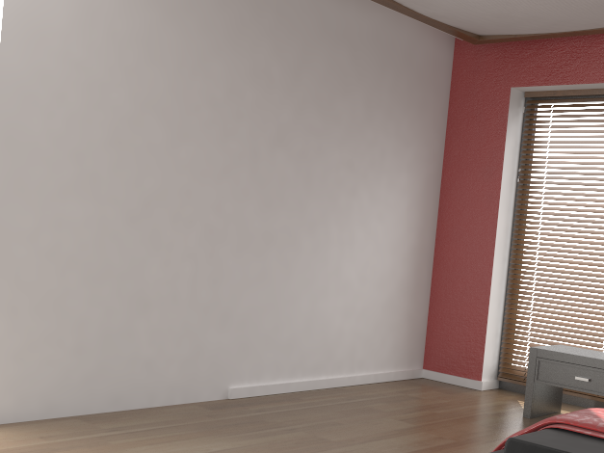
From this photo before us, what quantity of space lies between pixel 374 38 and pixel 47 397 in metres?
3.03

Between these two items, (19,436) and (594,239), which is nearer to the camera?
(19,436)

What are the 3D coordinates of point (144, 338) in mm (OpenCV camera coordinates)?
(-802, 574, 4378)

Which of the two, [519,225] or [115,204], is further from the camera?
[519,225]

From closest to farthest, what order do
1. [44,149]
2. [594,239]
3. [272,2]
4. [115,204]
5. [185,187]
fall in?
[44,149] < [115,204] < [185,187] < [272,2] < [594,239]

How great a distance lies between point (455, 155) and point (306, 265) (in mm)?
1596

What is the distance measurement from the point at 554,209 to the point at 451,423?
186cm

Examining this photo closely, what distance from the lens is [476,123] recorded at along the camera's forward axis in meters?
6.04

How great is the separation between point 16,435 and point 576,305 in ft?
11.9

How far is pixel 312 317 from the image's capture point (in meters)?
5.29

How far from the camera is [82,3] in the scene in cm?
401

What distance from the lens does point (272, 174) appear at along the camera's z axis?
4.96 meters

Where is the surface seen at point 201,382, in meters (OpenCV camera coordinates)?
(-0.55, 0.85, 4.67)

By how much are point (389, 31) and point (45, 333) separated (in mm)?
3019

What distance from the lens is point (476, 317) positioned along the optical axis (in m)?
5.92

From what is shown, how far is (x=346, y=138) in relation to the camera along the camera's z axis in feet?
17.8

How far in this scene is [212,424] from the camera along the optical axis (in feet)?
13.7

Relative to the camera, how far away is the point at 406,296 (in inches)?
236

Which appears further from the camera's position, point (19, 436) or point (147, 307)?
point (147, 307)

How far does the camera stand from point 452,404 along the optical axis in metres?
5.24

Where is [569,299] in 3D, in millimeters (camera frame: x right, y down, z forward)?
(1791, 486, 5640)

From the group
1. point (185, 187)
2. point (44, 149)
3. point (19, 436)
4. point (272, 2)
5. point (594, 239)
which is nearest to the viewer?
point (19, 436)

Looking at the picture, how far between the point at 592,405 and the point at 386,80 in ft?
8.31
